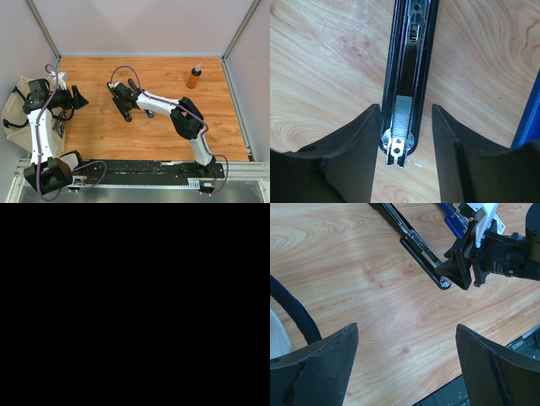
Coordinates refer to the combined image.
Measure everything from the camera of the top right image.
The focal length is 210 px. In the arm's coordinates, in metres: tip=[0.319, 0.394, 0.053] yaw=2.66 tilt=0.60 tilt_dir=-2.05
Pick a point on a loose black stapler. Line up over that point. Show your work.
Loose black stapler: pixel (411, 27)
Going straight down, the gripper lands at: (398, 107)
Error right in the image ≈ 0.010 m
Error up in the image ≈ 0.057 m
Image right, in the arm's axes = (cos(yaw), sin(yaw)) = (cos(2.66), sin(2.66)) = (-0.886, 0.463)
Image up, in the arm's axes = (-sin(yaw), cos(yaw)) = (-0.463, -0.886)
Move = error right · image right + error up · image up = 0.010 · (-0.886, 0.463) + 0.057 · (-0.463, -0.886) = (-0.035, -0.046) m
New position = tip + move = (0.319, 0.394) + (-0.035, -0.046) = (0.284, 0.348) m
Length of the move = √((-0.035)² + (-0.046)²) = 0.058 m
Already lined up (within 0.02 m)? 0.058 ≥ 0.02, so no
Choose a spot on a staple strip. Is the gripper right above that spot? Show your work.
Staple strip: pixel (402, 108)
Going straight down, the gripper lands at: (398, 107)
Error right in the image ≈ 0.002 m
Error up in the image ≈ 0.000 m
Image right, in the arm's axes = (cos(yaw), sin(yaw)) = (cos(2.66), sin(2.66)) = (-0.886, 0.463)
Image up, in the arm's axes = (-sin(yaw), cos(yaw)) = (-0.463, -0.886)
Move = error right · image right + error up · image up = 0.002 · (-0.886, 0.463) + 0.000 · (-0.463, -0.886) = (-0.002, 0.001) m
New position = tip + move = (0.319, 0.394) + (-0.002, 0.001) = (0.317, 0.395) m
Length of the move = √((-0.002)² + 0.001²) = 0.002 m
Lined up (within 0.02 m)? 0.002 < 0.02, so yes
